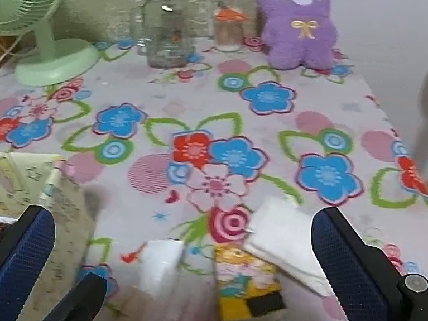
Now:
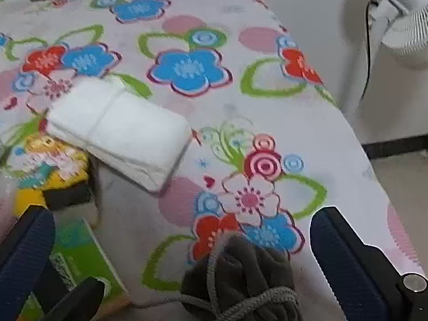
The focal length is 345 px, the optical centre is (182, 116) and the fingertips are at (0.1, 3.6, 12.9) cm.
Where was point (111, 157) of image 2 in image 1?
[300, 273]
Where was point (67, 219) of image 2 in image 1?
out of view
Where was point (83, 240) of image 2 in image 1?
out of view
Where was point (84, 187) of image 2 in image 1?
[276, 295]
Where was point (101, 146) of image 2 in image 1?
[295, 266]
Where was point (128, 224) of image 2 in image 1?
[302, 319]
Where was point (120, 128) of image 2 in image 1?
[305, 249]
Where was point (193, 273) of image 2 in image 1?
out of view
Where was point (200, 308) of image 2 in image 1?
out of view
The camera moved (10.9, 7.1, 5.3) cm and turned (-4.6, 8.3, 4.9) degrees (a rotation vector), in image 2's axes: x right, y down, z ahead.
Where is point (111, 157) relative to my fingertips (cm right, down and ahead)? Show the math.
Same point in image 1: (300, 273)
Lens distortion: too large to triangulate
Depth ~ 21.0 cm
Right of the camera = (x - centre x) * depth / focal length = (111 - 182) * 21.0 / 345 = -4.3 cm
Down from the camera = (y - centre y) * depth / focal length = (157 - 116) * 21.0 / 345 = 2.5 cm
Offset = (right, down, depth) - fingertips = (-4.3, 2.5, 21.0) - (0.1, 3.6, 12.9) = (-4.4, -1.1, 8.1) cm
Between the fingers? no
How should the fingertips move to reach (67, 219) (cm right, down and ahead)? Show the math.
Same point in image 1: out of view, so can't triangulate
Depth ~ 19.0 cm
Right of the camera ~ -6.8 cm
Down from the camera ~ 6.1 cm
Offset = (right, down, depth) - fingertips = (-6.8, 6.1, 19.0) - (0.1, 3.6, 12.9) = (-6.9, 2.5, 6.1) cm
Between the fingers? no
